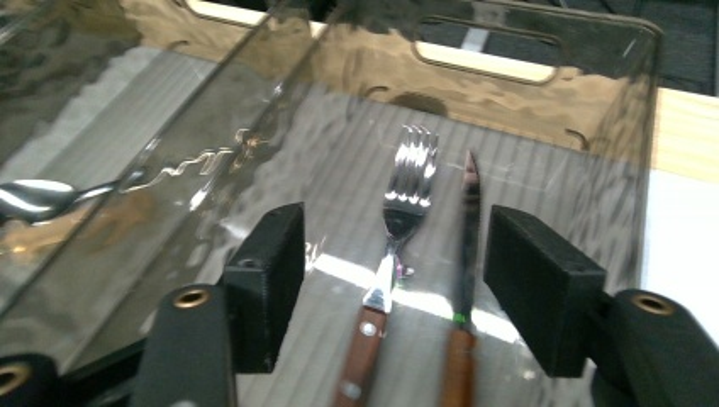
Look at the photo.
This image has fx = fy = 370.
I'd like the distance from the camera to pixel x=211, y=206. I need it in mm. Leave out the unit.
184
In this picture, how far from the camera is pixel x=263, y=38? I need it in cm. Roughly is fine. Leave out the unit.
20
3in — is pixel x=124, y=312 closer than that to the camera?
no
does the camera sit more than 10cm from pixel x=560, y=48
yes
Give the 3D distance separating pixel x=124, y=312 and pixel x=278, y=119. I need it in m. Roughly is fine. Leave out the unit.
0.12
